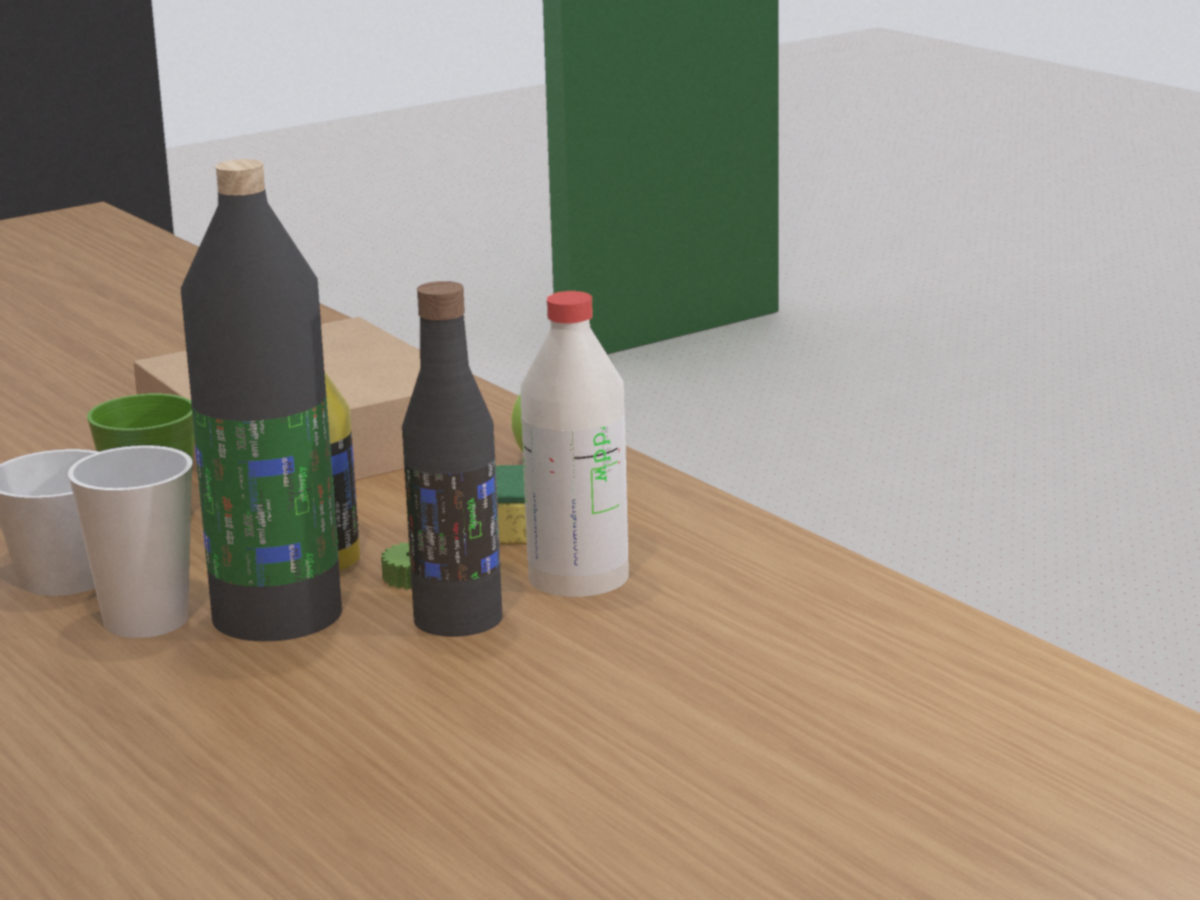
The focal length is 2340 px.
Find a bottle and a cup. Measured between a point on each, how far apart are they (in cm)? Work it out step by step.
Bottle: pixel (574, 458), depth ~ 156.5 cm
Cup: pixel (44, 523), depth ~ 159.6 cm
Gap across the image ~ 36.4 cm
Depth gap = 159.6 - 156.5 = 3.1 cm
Straight-line distance = sqrt(gap across the image**2 + depth gap**2) = sqrt(36.4**2 + 3.1**2) = 36.5 cm
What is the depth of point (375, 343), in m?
1.946
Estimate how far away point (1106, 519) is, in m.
3.820
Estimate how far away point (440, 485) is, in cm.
150.8
